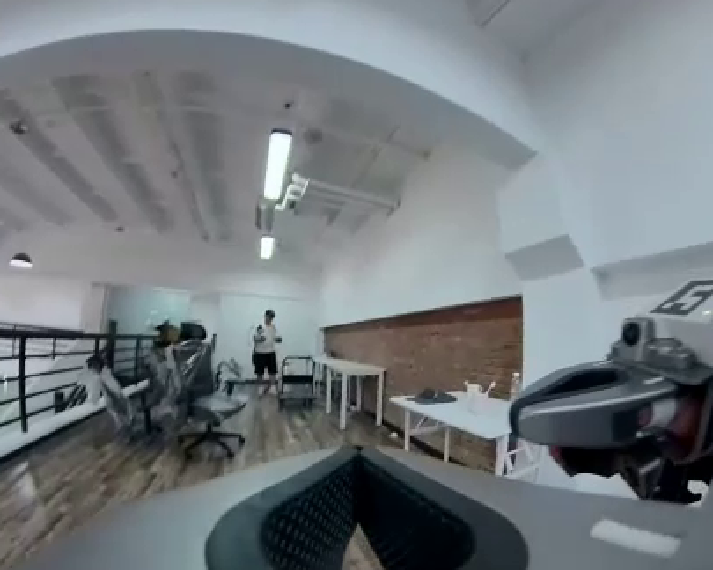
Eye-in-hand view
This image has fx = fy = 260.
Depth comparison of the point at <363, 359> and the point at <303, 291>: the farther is the point at <303, 291>.
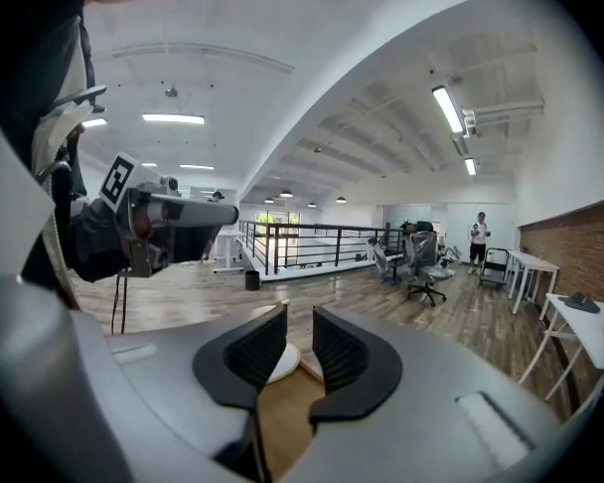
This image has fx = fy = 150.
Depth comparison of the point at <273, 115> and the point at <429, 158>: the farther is the point at <429, 158>.
